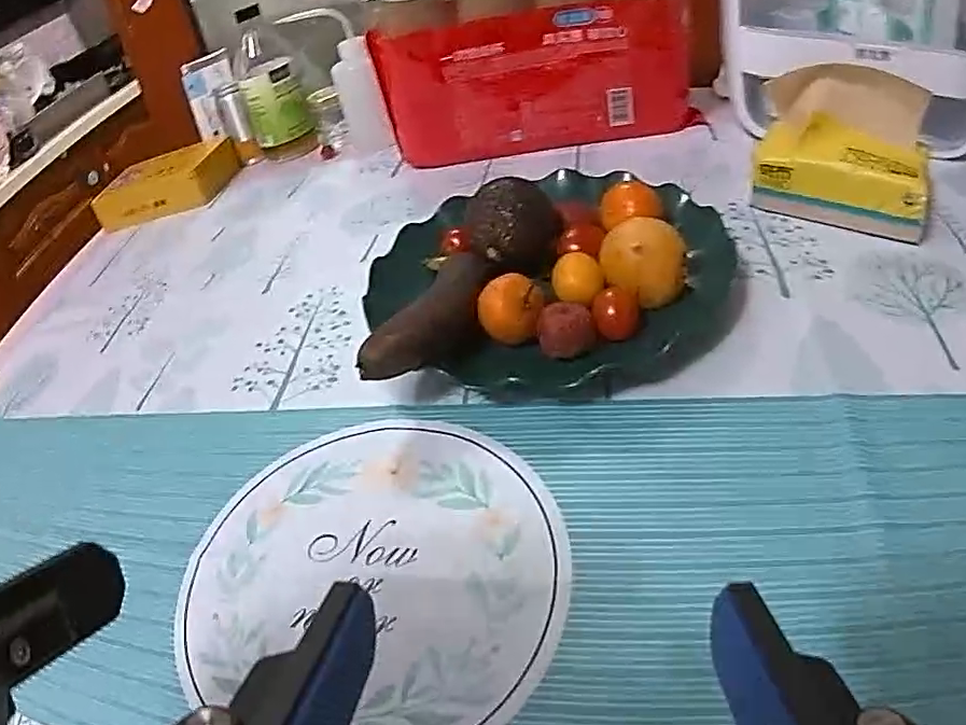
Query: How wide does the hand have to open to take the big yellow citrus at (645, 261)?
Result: Around 5.4 centimeters across.
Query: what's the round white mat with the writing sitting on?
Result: the blue-green striped cloth
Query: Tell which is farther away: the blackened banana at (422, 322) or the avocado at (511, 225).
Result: That's the avocado.
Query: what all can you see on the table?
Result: a scalloped plate of fruit and small tomatoes, a round white mat, a yellow tissue pack, a big red package, a yellow box and some bottles.
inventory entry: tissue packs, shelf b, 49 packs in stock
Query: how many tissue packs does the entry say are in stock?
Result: 49 packs
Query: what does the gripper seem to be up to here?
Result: it looks like it's getting ready to pick something up or place it on the table, though nothing is in its jaws yet.
